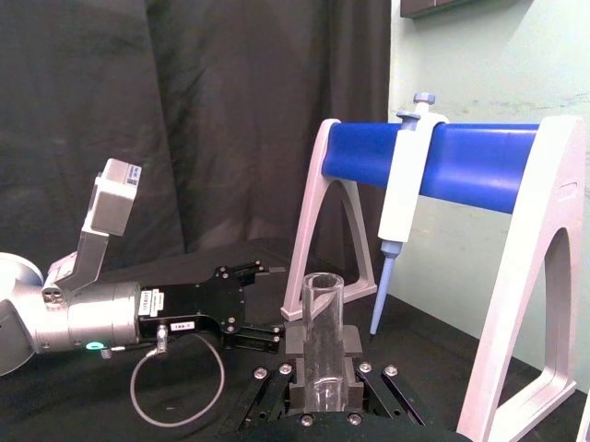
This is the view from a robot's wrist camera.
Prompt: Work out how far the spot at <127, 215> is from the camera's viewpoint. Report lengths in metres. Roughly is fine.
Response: 0.26 m.

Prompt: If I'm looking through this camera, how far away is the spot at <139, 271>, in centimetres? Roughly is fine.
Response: 72 cm.

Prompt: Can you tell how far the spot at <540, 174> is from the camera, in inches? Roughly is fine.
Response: 10 in.

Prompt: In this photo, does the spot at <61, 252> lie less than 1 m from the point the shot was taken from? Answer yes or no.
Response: Yes.

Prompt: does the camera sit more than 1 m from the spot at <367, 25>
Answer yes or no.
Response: No.

